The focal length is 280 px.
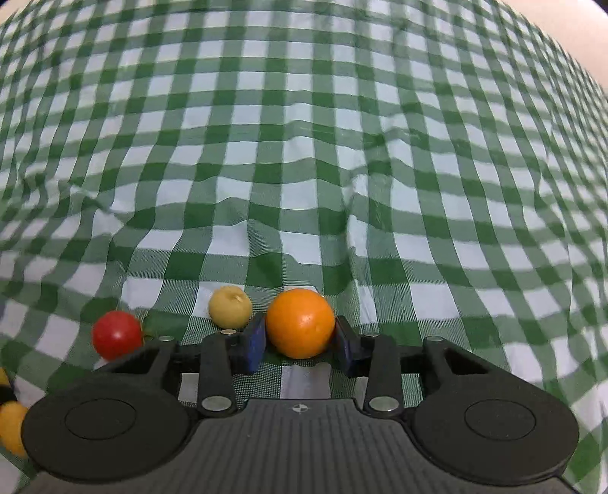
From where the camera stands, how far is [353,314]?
0.170 m

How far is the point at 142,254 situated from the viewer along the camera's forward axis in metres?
0.197

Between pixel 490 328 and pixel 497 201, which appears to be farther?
pixel 497 201

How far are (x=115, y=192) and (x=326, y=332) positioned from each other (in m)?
0.256

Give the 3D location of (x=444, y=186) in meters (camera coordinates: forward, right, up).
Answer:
(0.266, 0.149, 0.071)

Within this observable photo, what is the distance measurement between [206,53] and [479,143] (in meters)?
0.378

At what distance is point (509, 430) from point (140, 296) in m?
0.200

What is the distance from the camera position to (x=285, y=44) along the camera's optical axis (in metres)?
0.308

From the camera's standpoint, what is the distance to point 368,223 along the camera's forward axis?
22.7 centimetres

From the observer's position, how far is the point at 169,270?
0.190 meters

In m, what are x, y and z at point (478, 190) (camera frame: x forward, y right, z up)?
(0.267, 0.197, 0.071)

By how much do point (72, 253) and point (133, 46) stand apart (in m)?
0.316

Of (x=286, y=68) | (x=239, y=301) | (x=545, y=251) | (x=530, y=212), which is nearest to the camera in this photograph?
(x=239, y=301)

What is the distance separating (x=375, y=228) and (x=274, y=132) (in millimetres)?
156

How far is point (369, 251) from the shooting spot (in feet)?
0.692

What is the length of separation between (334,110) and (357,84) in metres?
0.060

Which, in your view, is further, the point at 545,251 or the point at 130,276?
the point at 545,251

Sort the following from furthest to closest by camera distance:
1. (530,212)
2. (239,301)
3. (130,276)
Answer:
(530,212), (130,276), (239,301)

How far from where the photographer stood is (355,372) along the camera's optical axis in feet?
0.311

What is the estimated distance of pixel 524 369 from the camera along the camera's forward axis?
13.2 centimetres

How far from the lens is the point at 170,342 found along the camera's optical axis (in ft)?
0.286

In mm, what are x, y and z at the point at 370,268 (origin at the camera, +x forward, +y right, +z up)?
(200, 49, -10)

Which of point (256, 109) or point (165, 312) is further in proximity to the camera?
point (256, 109)
